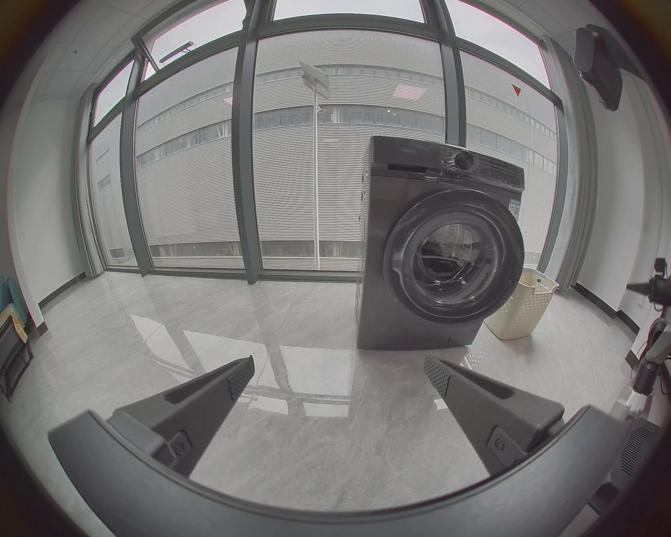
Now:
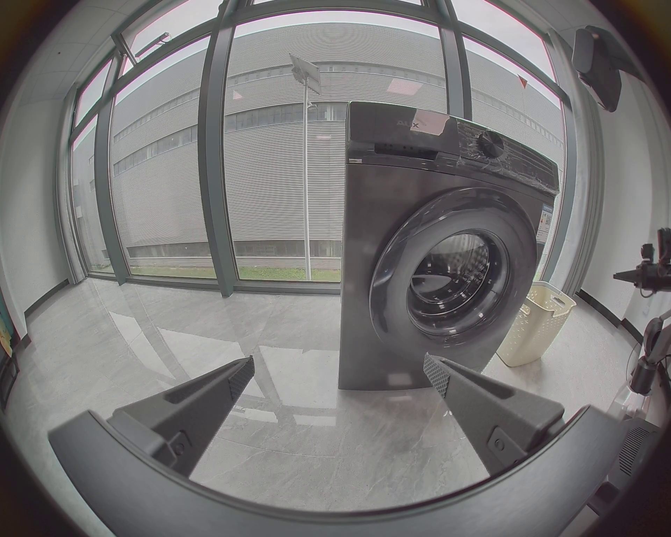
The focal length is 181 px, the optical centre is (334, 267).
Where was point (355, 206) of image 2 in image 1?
[375, 202]
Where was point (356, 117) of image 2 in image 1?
[377, 146]
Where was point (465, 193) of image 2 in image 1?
[446, 193]
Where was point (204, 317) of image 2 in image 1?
[234, 299]
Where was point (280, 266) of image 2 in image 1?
[301, 257]
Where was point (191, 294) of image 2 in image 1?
[218, 282]
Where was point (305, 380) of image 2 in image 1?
[329, 343]
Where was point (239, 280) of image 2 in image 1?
[263, 269]
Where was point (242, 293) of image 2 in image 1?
[266, 281]
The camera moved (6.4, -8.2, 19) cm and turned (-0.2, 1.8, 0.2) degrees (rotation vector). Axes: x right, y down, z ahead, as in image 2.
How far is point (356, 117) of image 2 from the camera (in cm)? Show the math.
Same point in image 1: (377, 146)
Lens distortion: too large to triangulate
Depth by eye ~ 25.9 cm
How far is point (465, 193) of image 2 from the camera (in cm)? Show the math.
Same point in image 1: (446, 193)
Lens distortion: too large to triangulate
Depth by eye ~ 30.1 cm
